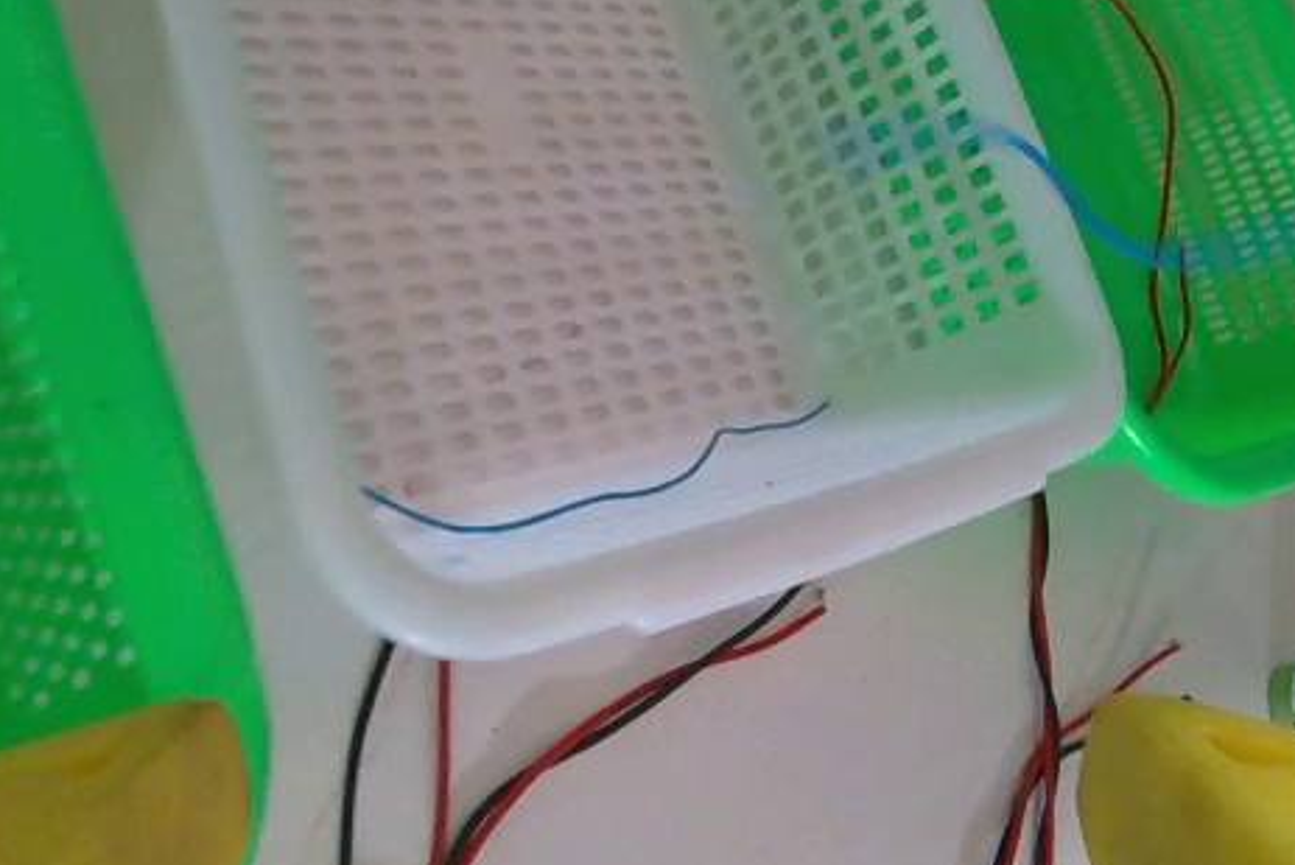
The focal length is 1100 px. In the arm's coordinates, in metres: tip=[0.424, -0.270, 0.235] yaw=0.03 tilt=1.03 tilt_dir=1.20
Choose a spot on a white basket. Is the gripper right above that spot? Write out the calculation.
White basket: pixel (602, 102)
Where the gripper would land: (170, 842)
Offset right in the picture ≈ 0.102 m
Offset up in the picture ≈ 0.246 m
Picture right, in the arm's axes = (cos(yaw), sin(yaw)) = (cos(0.03), sin(0.03)) = (1.000, 0.030)
Picture up, in the arm's axes = (-sin(yaw), cos(yaw)) = (-0.030, 1.000)
Move = offset right × picture right + offset up × picture up = 0.102 × (1.000, 0.030) + 0.246 × (-0.030, 1.000) = (0.095, 0.249) m
Target = tip + move = (0.424, -0.270) + (0.095, 0.249) = (0.519, -0.021) m
Length of the move = √(0.095² + 0.249²) = 0.267 m
Lined up (within 0.02 m)? 0.267 ≥ 0.02, so no
